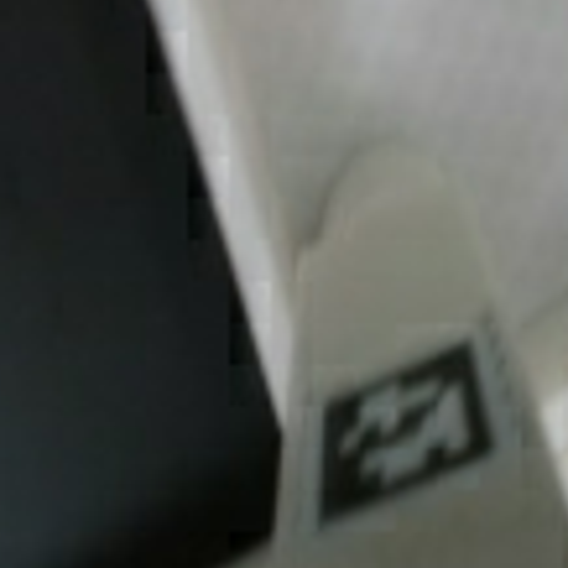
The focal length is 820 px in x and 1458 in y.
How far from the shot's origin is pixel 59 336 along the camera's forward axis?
184 millimetres

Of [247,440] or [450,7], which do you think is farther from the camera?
[247,440]

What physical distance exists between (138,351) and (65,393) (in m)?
0.017

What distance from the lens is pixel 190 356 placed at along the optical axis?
18.2cm

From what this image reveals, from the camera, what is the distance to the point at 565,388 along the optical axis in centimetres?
15.6

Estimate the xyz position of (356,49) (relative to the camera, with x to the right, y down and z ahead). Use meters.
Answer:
(0.014, -0.026, 0.163)

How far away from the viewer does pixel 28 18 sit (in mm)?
174

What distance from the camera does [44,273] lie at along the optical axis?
18.2cm

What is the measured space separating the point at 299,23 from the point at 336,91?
10 mm

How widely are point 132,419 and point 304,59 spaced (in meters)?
0.059

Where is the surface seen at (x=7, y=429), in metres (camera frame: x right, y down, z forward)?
(-0.059, 0.018, 0.188)

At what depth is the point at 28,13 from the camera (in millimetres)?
173

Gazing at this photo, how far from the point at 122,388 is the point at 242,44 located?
0.168ft

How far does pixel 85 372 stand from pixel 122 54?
40mm

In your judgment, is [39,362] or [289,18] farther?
[39,362]

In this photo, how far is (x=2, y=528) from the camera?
0.192 meters

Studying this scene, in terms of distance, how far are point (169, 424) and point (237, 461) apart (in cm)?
1.5

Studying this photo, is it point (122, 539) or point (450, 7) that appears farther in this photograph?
point (122, 539)

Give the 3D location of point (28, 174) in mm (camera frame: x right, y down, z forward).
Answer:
(-51, -12, 179)

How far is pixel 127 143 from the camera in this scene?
17.6cm

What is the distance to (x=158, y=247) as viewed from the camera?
17.9 cm
